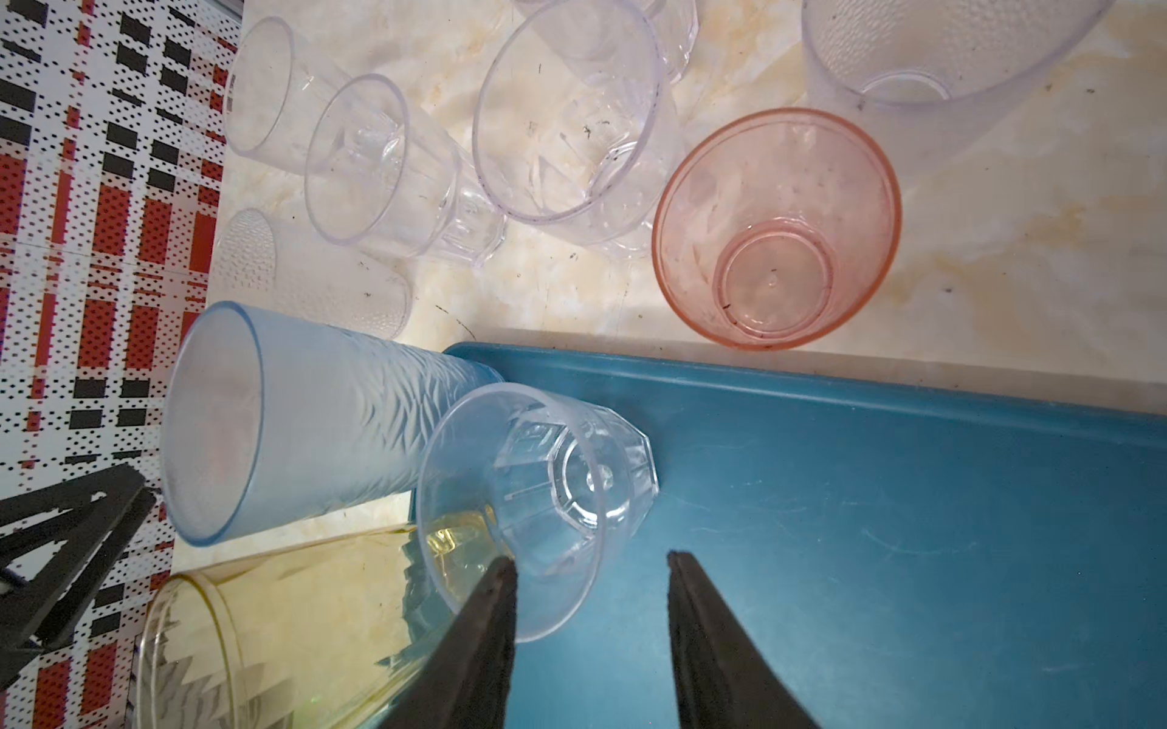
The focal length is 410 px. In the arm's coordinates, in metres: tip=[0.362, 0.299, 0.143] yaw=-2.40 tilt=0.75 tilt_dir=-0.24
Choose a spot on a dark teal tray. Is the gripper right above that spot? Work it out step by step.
Dark teal tray: at (885, 505)
Going straight down, the gripper lands at: (703, 503)
Error right in the picture ≈ 0.075 m
Error up in the picture ≈ 0.005 m
Picture right, in the arm's axes = (cos(yaw), sin(yaw)) = (cos(-2.40), sin(-2.40)) = (-0.737, -0.675)
Picture up, in the arm's axes = (-sin(yaw), cos(yaw)) = (0.675, -0.737)
Move = error right × picture right + error up × picture up = 0.075 × (-0.737, -0.675) + 0.005 × (0.675, -0.737) = (-0.052, -0.054) m
New position = tip + move = (0.362, 0.299) + (-0.052, -0.054) = (0.310, 0.245) m
Distance to move = √((-0.052)² + (-0.054)²) = 0.075 m
Lined up (within 0.02 m)? 0.075 ≥ 0.02, so no
